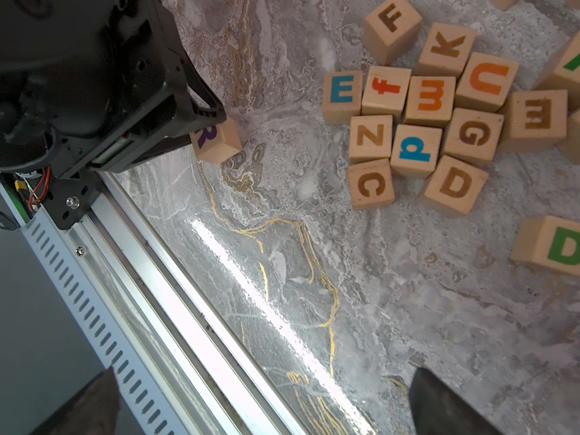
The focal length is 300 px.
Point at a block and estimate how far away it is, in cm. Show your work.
Pixel: (556, 243)
Endpoints: (550, 268), (562, 218)
Apparent span = √((562 - 550)² + (268 - 218)²) = 51 px
Actual span ≈ 3.0 cm
Distance = focal length · actual span / apparent span = 300 · 3.0 / 51 = 17.6 cm
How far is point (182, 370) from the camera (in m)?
0.28
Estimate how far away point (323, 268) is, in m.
0.25
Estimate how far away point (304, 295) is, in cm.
25.4
